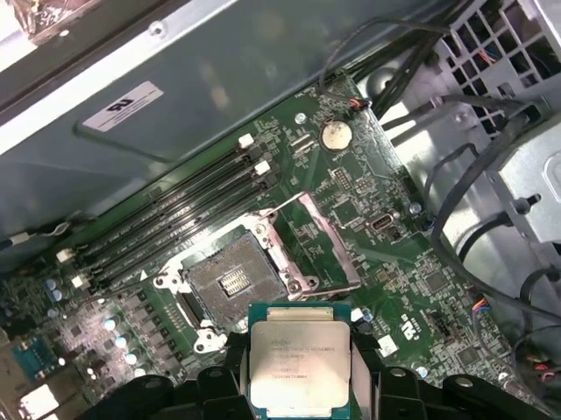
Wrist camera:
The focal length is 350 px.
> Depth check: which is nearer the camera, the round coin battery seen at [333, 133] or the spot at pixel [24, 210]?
spot at pixel [24, 210]
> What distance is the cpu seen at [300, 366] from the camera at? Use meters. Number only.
0.143
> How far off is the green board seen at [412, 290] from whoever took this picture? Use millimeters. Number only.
245
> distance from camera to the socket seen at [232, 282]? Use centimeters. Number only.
24.8
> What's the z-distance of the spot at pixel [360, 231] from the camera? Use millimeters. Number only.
245
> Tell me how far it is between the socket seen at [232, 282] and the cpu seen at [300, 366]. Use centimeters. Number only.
11.4
